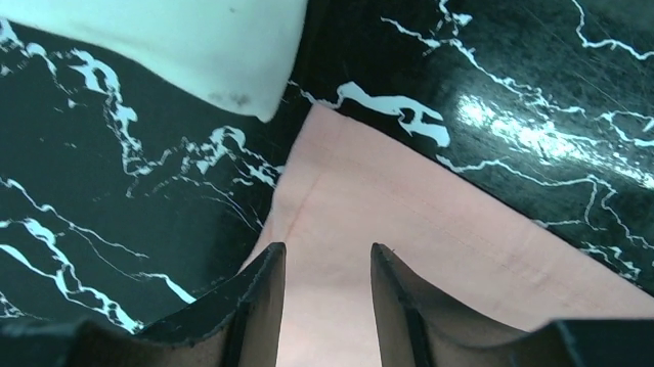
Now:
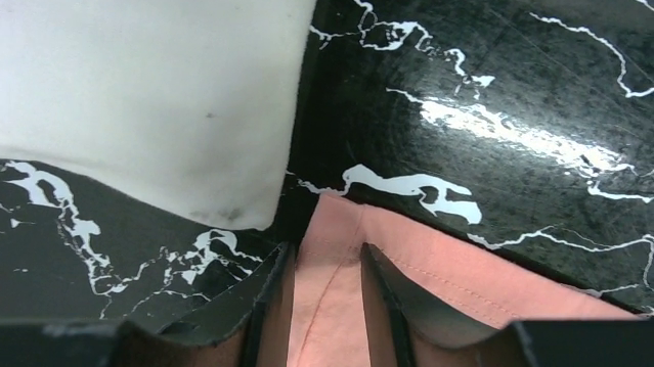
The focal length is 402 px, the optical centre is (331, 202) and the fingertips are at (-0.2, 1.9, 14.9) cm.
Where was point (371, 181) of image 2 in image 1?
[359, 98]
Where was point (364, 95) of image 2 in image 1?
[362, 22]
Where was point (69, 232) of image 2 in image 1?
[112, 116]
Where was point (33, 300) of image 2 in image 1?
[76, 172]
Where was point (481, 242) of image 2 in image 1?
[447, 164]
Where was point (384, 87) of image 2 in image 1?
[379, 16]
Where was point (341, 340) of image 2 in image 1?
[319, 238]
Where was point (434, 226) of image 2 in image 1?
[408, 144]
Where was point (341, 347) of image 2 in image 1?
[318, 244]
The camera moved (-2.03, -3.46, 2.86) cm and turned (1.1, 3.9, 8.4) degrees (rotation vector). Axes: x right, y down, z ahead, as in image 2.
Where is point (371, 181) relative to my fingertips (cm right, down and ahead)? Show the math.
Match in image 1: (359, 98)
Lens distortion: small
With the camera's turn undone = (359, 98) rotated by (-1.1, -3.9, -8.4) degrees = (317, 105)
Parallax in y = 105 - 181 = -76 px
Pixels from centre = 105 - 202 = -97 px
Depth = (focal length * move down - pixels from centre * move ahead) / parallax = (402 * (-3.46) - (-97) * 2.86) / (-76) = (-1390.92 - (-277.42)) / (-76) = -1113.5 / (-76) = 14.7 cm
Right of the camera = (x - centre x) * depth / focal length = (371 - 331) * 14.7 / 402 = 1.5 cm
Down from the camera = (y - centre y) * depth / focal length = (181 - 202) * 14.7 / 402 = -0.8 cm
From the fingertips = (right, down, depth) - fingertips = (1.5, -0.8, 14.7) - (-0.2, 1.9, 14.9) = (1.7, -2.7, -0.2) cm
If I closed now, would that point be between the fingertips? no
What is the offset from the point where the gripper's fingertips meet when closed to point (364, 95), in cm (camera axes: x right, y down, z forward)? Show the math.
Match in image 1: (362, 22)
Lens distortion: small
With the camera's turn undone = (362, 22) rotated by (-1.1, -3.9, -8.4) degrees = (309, 31)
Parallax in y = 31 - 95 = -64 px
Pixels from centre = 31 - 202 = -171 px
Depth = (focal length * move down - pixels from centre * move ahead) / parallax = (402 * (-3.46) - (-171) * 2.86) / (-64) = (-1390.92 - (-489.06)) / (-64) = -901.86 / (-64) = 14.1 cm
Right of the camera = (x - centre x) * depth / focal length = (364 - 331) * 14.1 / 402 = 1.2 cm
Down from the camera = (y - centre y) * depth / focal length = (95 - 202) * 14.1 / 402 = -3.8 cm
From the fingertips = (right, down, depth) - fingertips = (1.2, -3.8, 14.1) - (-0.2, 1.9, 14.9) = (1.4, -5.7, -0.8) cm
If I closed now, would that point be between the fingertips? no
